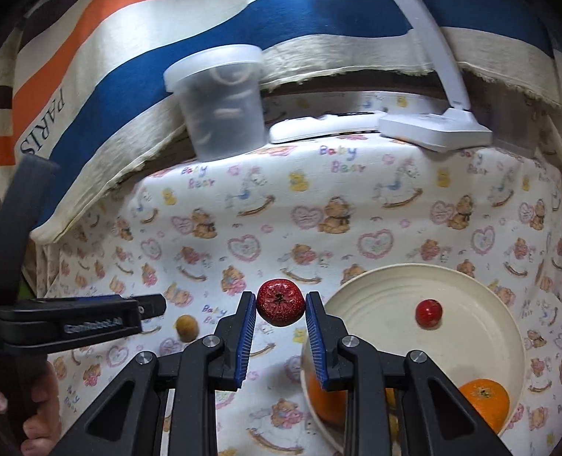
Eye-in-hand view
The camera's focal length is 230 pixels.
Along the camera's viewing axis, the spot at <121, 287> is 275 mm out.
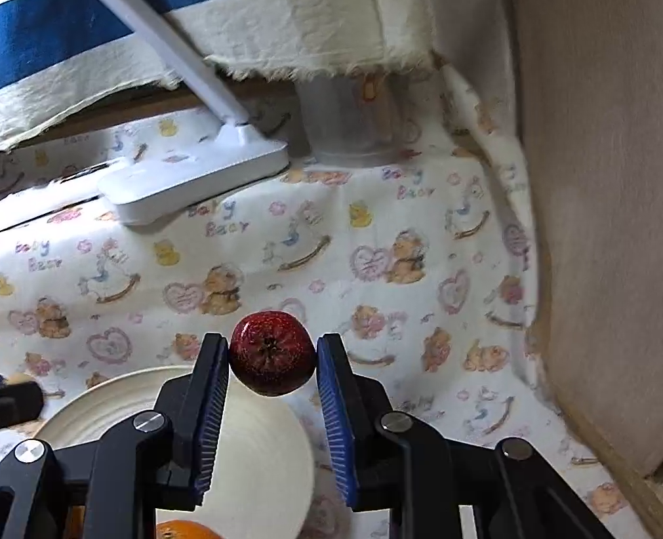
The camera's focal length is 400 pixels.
Along the camera's viewing axis, the spot at <488, 467> is 75 mm out.
